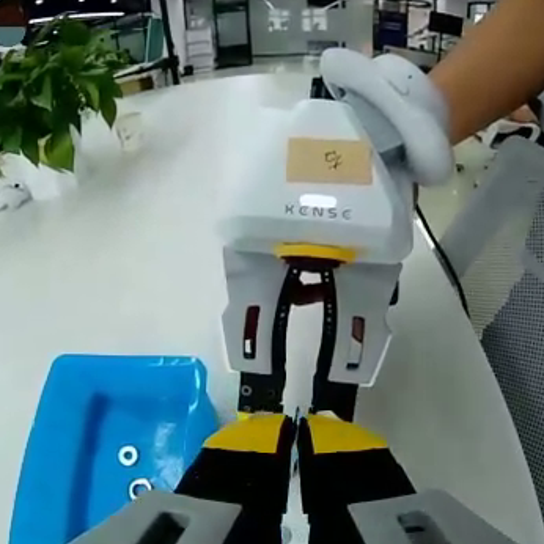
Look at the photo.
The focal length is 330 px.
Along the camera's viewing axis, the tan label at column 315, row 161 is 9.4 cm out.
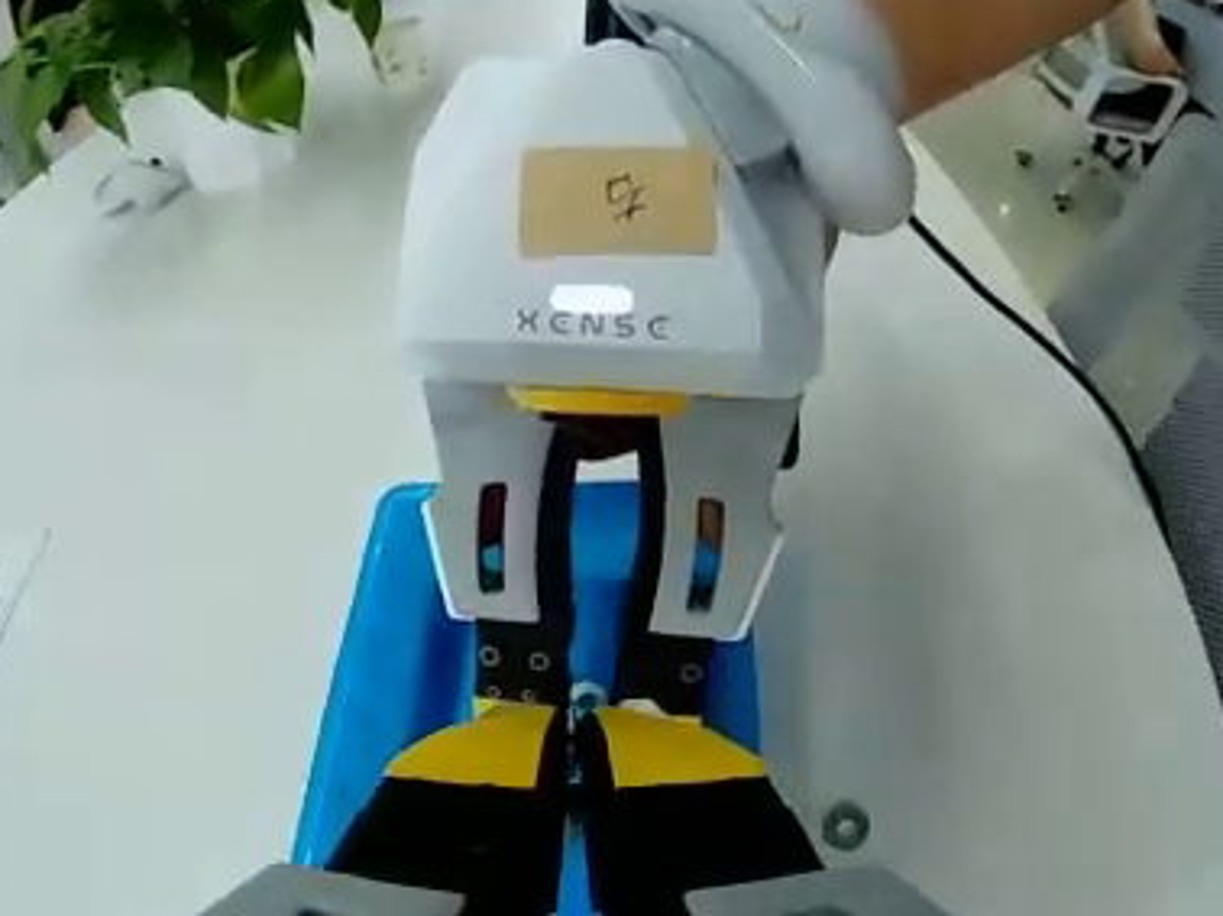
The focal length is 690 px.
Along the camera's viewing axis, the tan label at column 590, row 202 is 8.6 cm out.
